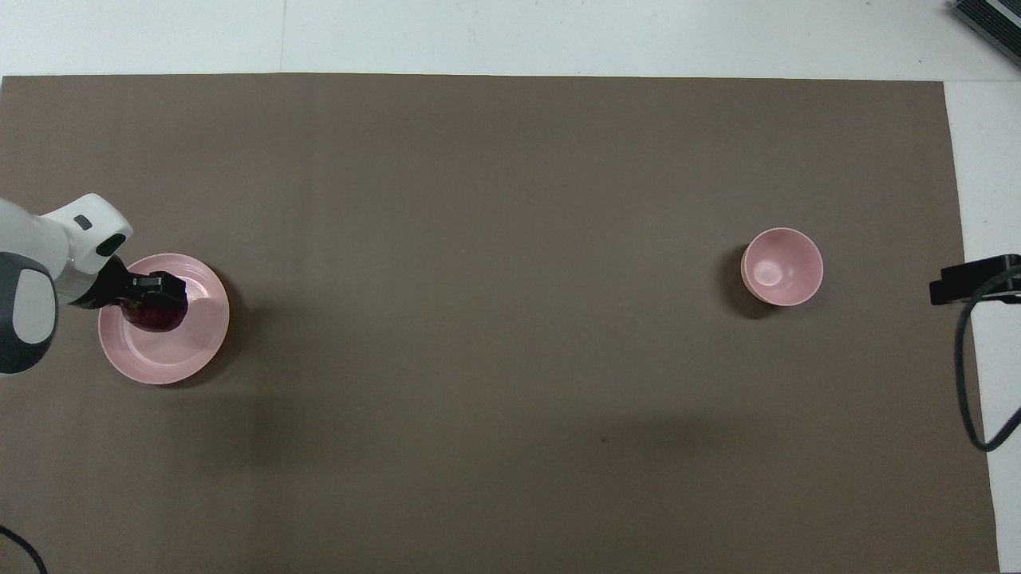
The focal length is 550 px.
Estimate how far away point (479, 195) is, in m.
0.90
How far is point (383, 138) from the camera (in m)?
0.92
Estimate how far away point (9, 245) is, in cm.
51.1
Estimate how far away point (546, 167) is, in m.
0.91
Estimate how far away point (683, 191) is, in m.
0.90
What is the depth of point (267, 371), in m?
0.85
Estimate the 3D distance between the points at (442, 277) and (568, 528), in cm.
43.4
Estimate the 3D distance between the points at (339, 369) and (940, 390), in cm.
94.4
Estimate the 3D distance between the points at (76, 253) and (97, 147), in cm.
43.5
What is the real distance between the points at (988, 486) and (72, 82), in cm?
162.7
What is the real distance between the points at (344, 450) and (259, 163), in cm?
48.4
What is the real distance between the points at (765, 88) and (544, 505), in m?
0.78
